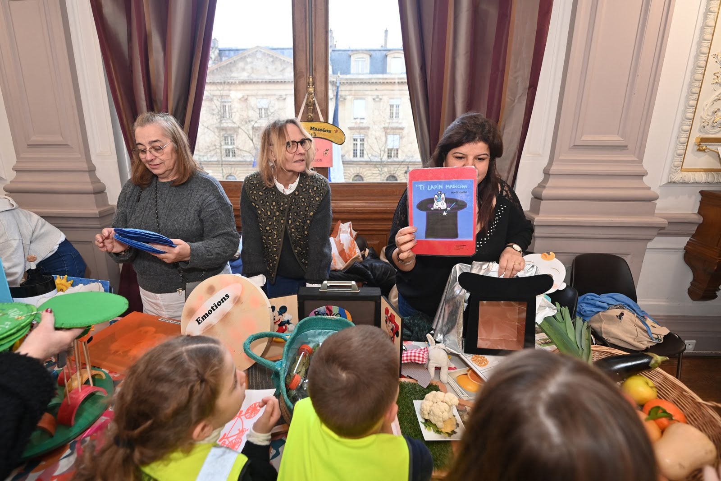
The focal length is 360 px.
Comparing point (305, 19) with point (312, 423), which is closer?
point (312, 423)

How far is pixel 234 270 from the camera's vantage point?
8.43ft

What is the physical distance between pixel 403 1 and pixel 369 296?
2.33m

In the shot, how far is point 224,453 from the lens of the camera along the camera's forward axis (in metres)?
0.75

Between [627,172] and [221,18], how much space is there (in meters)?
3.28

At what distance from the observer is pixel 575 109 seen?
2.51 meters

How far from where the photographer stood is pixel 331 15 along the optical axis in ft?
9.30

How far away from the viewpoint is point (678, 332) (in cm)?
292

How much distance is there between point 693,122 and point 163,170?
3472 mm

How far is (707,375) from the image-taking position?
269 centimetres

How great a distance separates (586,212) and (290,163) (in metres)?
2.13

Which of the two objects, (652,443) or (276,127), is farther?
(276,127)

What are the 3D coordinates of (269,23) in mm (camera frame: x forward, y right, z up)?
(2861, -725, 1728)

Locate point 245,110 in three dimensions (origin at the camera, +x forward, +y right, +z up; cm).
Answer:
(308, -99, 112)

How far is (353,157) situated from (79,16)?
2.28 metres

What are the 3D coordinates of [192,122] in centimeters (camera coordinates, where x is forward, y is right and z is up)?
(278, -131, 91)

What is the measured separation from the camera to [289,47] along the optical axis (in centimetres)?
291

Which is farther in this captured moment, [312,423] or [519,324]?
[519,324]

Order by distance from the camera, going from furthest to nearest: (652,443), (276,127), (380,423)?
(276,127) → (380,423) → (652,443)

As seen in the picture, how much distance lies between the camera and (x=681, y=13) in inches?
94.4

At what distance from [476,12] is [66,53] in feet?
9.74

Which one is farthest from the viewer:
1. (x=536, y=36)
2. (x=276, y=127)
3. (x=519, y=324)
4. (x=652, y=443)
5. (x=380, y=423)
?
(x=536, y=36)

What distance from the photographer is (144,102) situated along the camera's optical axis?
267 cm
